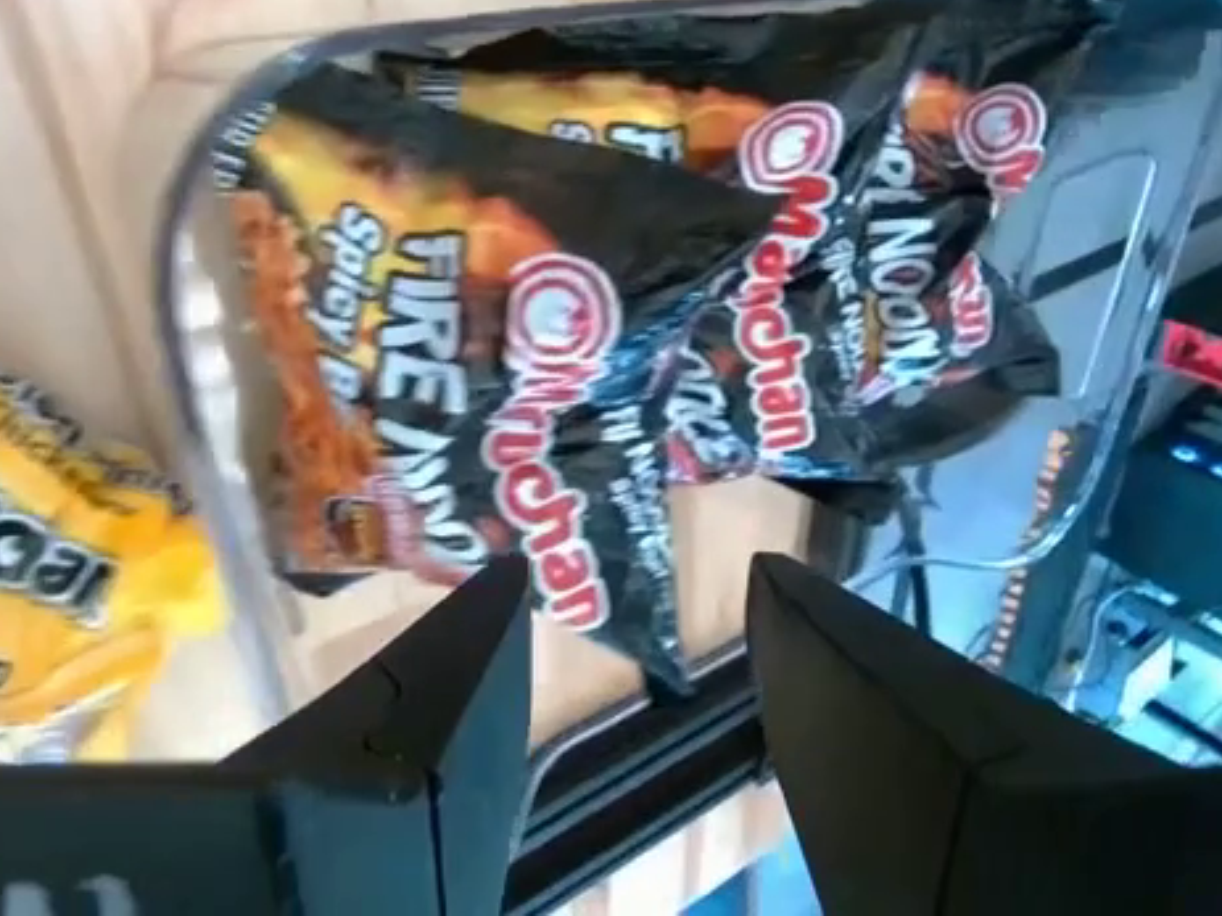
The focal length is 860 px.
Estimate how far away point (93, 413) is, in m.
0.196
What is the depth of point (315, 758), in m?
0.057
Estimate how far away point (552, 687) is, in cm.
34.0
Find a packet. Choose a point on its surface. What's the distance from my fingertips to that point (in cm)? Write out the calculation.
Where the fingertips would meet: pixel (659, 587), depth ≈ 10.9 cm
Packet: pixel (484, 278), depth ≈ 15.6 cm
Forward = object depth - fingertip depth = 15.6 - 10.9 = 4.7 cm
Right of the fingertips ≈ -2.7 cm
Down from the fingertips ≈ -4.8 cm
Straight-line distance = sqrt(forward^2 + right^2 + down^2) = sqrt(4.7^2 + (-2.7)^2 + (-4.8)^2) = 7.2 cm
